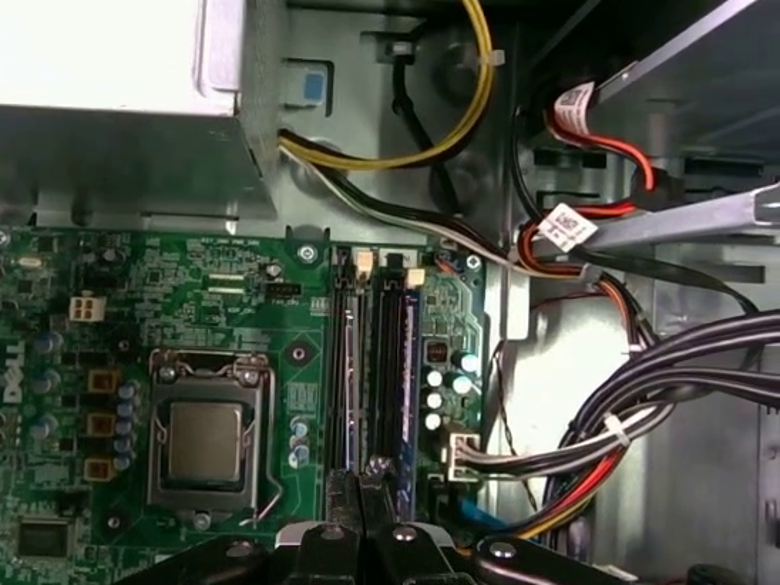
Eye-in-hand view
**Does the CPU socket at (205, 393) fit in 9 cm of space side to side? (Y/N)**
Y

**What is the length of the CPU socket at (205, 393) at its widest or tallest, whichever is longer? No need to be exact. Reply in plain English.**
About 7 cm, I think.

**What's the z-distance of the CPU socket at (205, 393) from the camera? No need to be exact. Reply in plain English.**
The depth is 24 cm.

